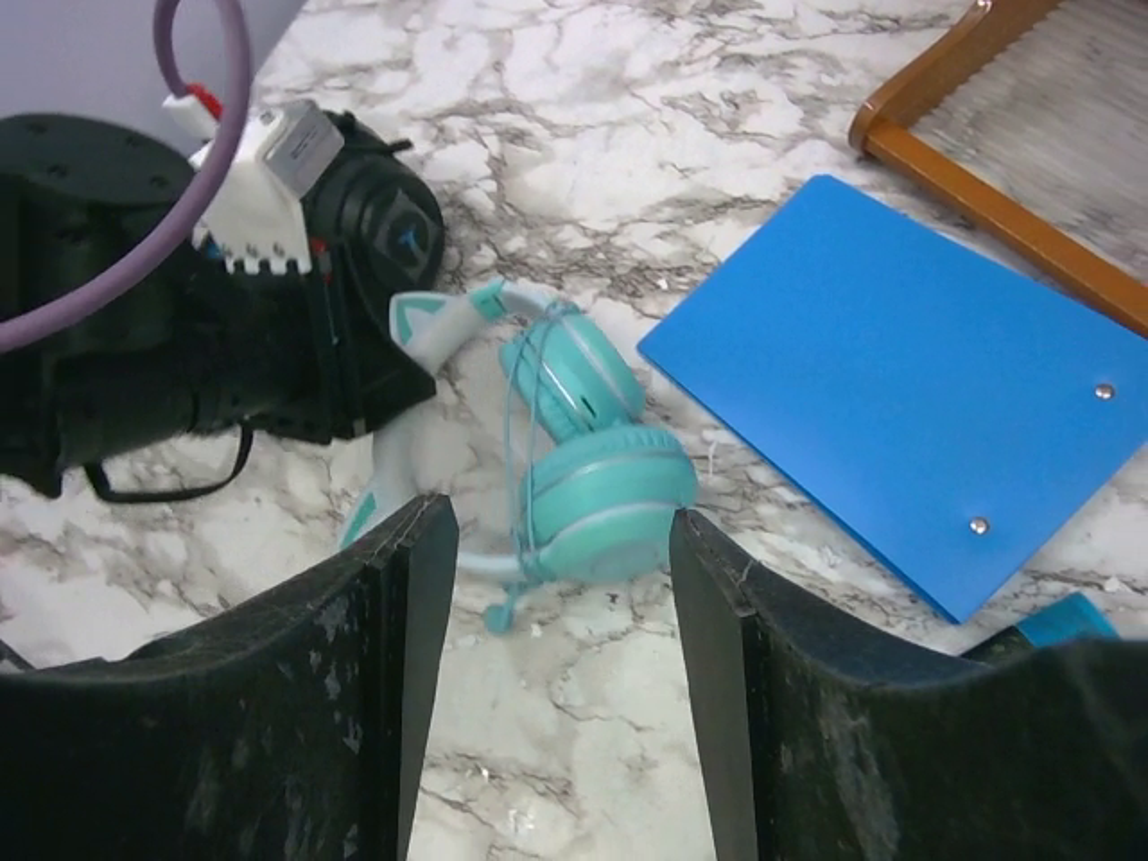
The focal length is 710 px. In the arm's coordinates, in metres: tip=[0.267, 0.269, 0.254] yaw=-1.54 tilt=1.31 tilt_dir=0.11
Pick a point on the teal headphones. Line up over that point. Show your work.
Teal headphones: at (596, 503)
Going straight down, the gripper lands at: (703, 658)
Error right in the picture ~ -0.029 m
Error up in the picture ~ 0.055 m
Picture right, in the arm's axes = (cos(yaw), sin(yaw)) = (cos(-1.54), sin(-1.54)) = (0.031, -1.000)
Picture up, in the arm's axes = (-sin(yaw), cos(yaw)) = (1.000, 0.031)
Move = error right * picture right + error up * picture up = -0.029 * (0.031, -1.000) + 0.055 * (1.000, 0.031) = (0.054, 0.031) m
Goal = tip + move = (0.267, 0.269) + (0.054, 0.031) = (0.321, 0.300) m
Distance to move = sqrt(0.054**2 + 0.031**2) = 0.062 m
Lined up before moving (within 0.02 m)? 0.062 >= 0.02, so no
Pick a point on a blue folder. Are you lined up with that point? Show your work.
Blue folder: at (951, 404)
Going straight down, the gripper lands at: (703, 658)
Error right in the picture ~ 0.136 m
Error up in the picture ~ 0.113 m
Picture right, in the arm's axes = (cos(yaw), sin(yaw)) = (cos(-1.54), sin(-1.54)) = (0.031, -1.000)
Picture up, in the arm's axes = (-sin(yaw), cos(yaw)) = (1.000, 0.031)
Move = error right * picture right + error up * picture up = 0.136 * (0.031, -1.000) + 0.113 * (1.000, 0.031) = (0.117, -0.132) m
Goal = tip + move = (0.267, 0.269) + (0.117, -0.132) = (0.384, 0.137) m
Distance to move = sqrt(0.117**2 + (-0.132)**2) = 0.176 m
Lined up (within 0.02 m)? 0.176 >= 0.02, so no
